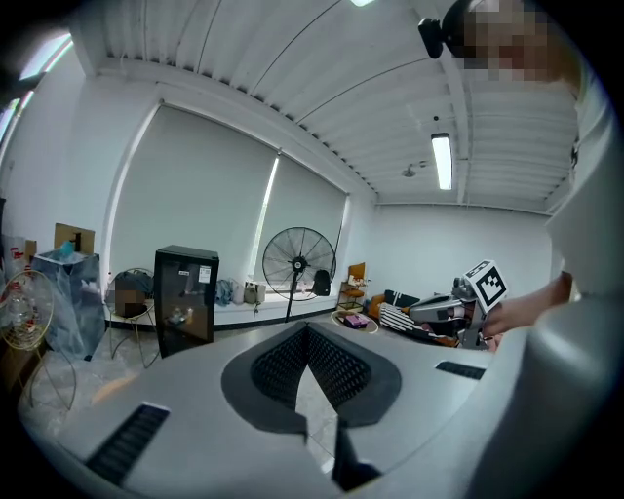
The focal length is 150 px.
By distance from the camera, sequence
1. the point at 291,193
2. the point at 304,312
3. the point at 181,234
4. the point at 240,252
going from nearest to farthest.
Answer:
the point at 181,234
the point at 240,252
the point at 291,193
the point at 304,312

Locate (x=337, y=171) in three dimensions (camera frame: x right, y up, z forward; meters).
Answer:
(0.518, 1.378, 2.403)

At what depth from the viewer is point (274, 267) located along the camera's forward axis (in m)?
1.518

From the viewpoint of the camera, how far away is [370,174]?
8.776 feet

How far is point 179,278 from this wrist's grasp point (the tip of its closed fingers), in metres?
0.964

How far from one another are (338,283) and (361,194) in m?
1.986

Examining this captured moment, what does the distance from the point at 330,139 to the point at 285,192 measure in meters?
1.081

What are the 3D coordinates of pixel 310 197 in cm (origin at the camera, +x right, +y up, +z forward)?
(3.5, 87.6, 242.0)

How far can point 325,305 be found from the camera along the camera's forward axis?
2759 mm

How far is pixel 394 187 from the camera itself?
2895 mm

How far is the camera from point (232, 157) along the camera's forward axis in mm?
1542

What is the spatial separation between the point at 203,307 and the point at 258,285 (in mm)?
1067

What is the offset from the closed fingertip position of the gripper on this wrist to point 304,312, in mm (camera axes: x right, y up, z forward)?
(-73, -1045, 2322)

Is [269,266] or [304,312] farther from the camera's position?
[304,312]

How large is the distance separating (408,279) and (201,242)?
3.681 meters

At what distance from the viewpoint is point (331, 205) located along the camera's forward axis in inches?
108.58

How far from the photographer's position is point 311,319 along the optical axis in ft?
8.165

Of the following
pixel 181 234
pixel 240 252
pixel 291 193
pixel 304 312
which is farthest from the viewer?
pixel 304 312

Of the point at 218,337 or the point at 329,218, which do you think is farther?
the point at 329,218

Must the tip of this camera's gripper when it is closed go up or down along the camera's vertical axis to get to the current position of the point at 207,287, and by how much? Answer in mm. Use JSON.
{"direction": "down", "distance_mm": 188}

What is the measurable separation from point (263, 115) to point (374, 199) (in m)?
2.984

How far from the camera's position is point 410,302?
8.595 ft

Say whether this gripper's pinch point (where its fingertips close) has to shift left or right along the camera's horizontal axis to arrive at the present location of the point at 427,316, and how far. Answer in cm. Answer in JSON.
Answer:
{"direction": "right", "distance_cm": 20.3}

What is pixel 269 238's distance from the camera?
2055 mm

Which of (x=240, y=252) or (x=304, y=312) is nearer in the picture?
(x=240, y=252)

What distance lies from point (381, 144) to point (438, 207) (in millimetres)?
1993

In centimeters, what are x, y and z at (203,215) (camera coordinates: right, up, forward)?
(-120.2, 37.9, 146.2)
